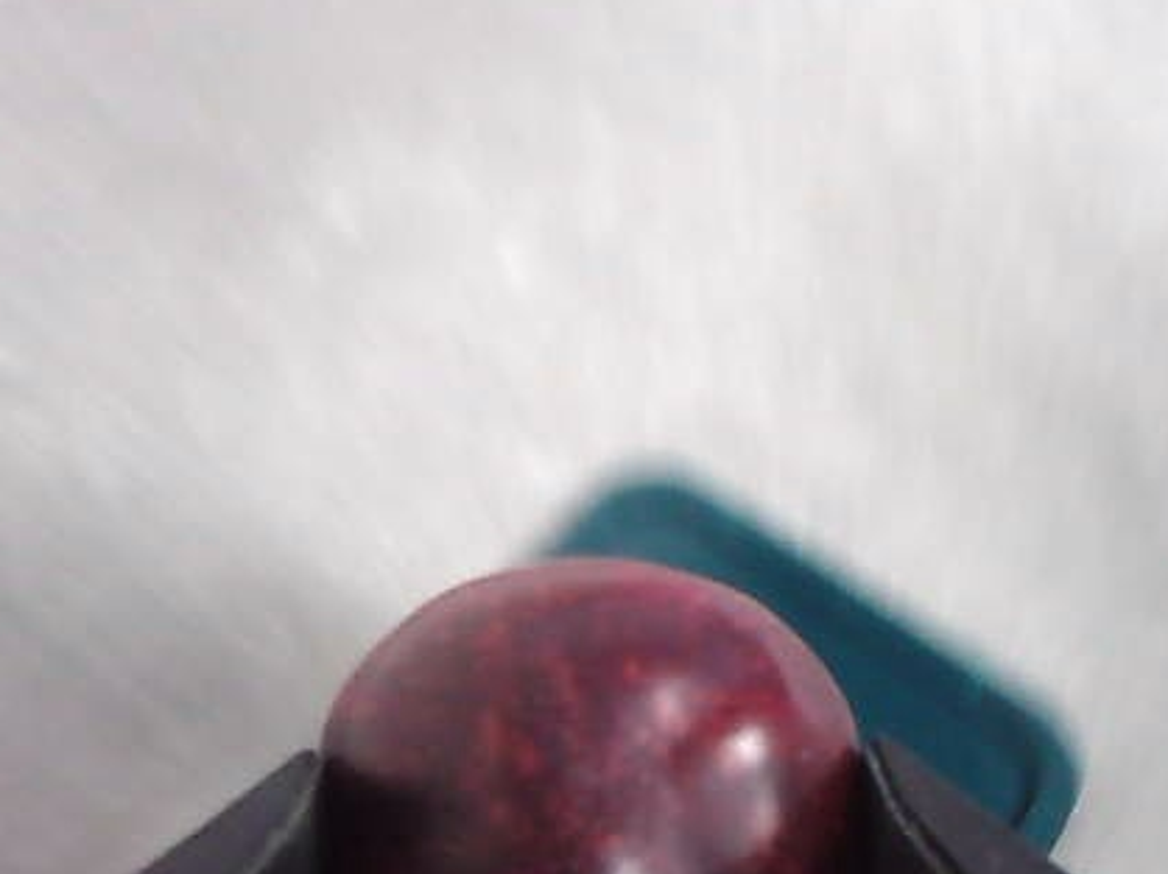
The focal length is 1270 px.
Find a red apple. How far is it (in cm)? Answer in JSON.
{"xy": [593, 805], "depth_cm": 10.6}
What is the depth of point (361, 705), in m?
0.12
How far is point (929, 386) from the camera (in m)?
0.44
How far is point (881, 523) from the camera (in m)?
0.41
